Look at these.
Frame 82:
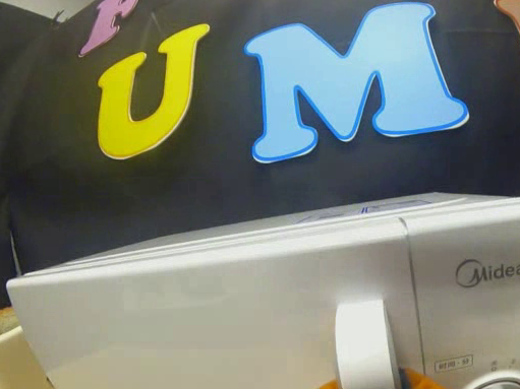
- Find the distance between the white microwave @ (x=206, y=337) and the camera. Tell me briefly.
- Close to 14.1 cm.
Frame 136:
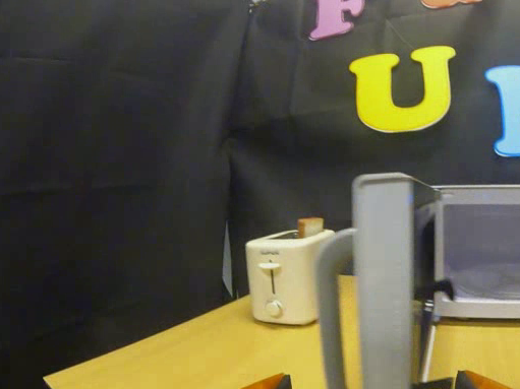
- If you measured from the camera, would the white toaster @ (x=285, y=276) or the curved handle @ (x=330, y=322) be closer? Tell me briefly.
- The curved handle is in front.
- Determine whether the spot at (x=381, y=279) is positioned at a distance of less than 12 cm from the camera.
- Nope
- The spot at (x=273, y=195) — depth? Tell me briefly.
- Roughly 103.6 cm from the viewpoint.
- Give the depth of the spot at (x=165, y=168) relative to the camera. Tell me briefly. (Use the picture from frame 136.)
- Estimated at 94.9 cm.
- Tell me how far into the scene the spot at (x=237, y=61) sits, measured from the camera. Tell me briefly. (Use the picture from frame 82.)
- Roughly 58.1 cm.
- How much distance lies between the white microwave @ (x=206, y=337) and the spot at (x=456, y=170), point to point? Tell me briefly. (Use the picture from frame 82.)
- I get 44.1 cm.
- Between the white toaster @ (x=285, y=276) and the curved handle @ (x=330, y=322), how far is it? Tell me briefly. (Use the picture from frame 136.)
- Best guess: 32.8 cm.
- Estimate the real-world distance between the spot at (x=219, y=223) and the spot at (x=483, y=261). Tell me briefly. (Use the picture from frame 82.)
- It's about 49.4 cm.
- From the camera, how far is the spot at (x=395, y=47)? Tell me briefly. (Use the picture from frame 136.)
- 84.7 cm, roughly.
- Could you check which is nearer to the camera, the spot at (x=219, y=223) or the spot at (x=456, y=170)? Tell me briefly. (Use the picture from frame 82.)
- Going with the spot at (x=456, y=170).
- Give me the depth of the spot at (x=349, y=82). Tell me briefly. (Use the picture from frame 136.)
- It's roughly 91.5 cm from the lens.
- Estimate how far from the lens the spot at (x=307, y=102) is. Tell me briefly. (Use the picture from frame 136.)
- About 98.8 cm.
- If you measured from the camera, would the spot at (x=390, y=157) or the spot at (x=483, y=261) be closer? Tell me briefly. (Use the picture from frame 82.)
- Looks like the spot at (x=483, y=261).
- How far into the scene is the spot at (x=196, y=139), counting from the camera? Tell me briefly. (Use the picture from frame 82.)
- Maybe 59.7 cm.
